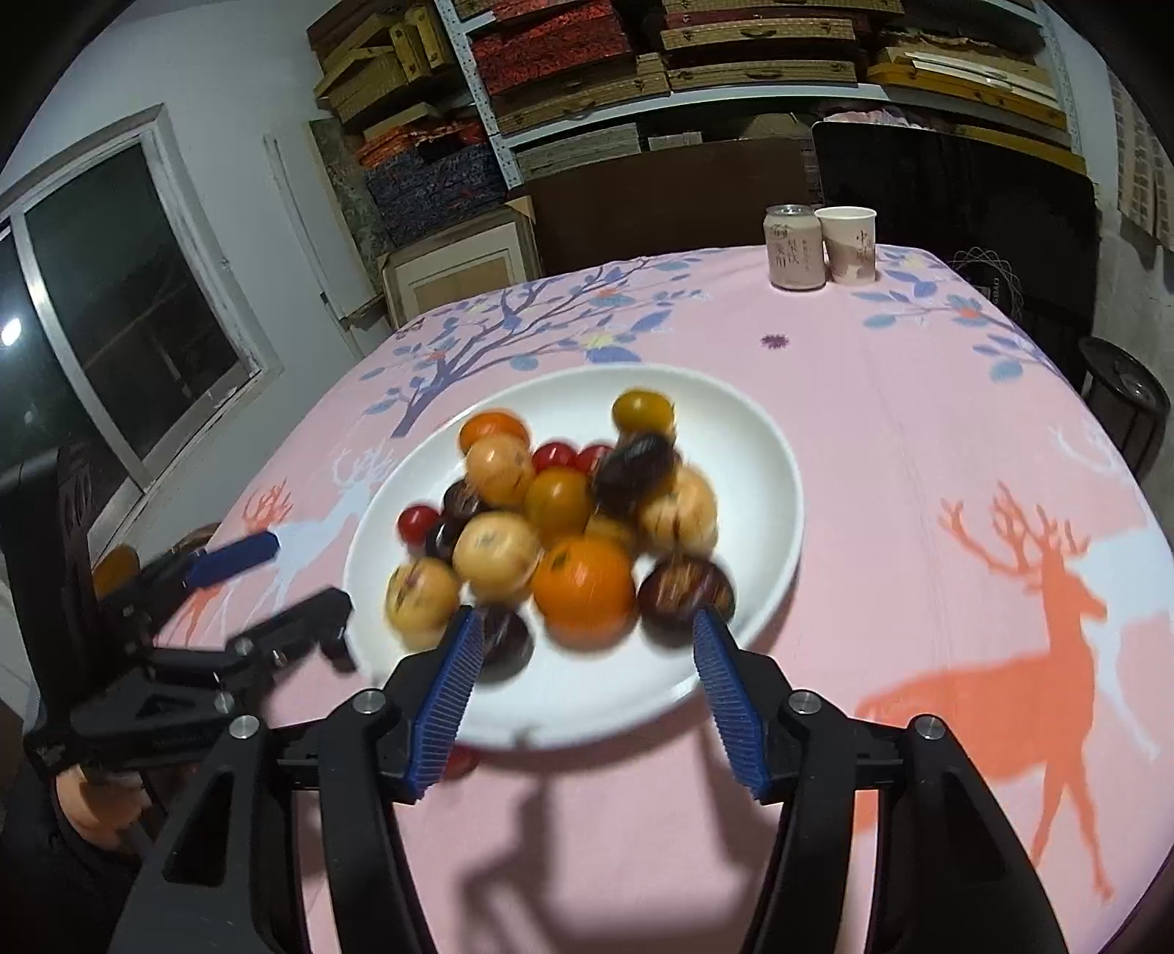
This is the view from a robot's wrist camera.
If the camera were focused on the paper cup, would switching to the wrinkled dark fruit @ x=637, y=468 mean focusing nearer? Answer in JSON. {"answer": "yes"}
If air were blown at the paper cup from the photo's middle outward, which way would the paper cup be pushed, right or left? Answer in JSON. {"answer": "right"}
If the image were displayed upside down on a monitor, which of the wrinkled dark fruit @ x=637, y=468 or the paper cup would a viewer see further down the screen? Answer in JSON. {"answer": "the paper cup"}
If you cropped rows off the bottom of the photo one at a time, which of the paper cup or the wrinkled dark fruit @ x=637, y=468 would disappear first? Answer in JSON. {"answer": "the wrinkled dark fruit"}
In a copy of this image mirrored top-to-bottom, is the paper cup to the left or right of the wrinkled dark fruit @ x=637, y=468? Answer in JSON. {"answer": "right"}
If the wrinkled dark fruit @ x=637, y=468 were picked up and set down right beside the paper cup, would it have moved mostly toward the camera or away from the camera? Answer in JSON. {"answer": "away from the camera"}
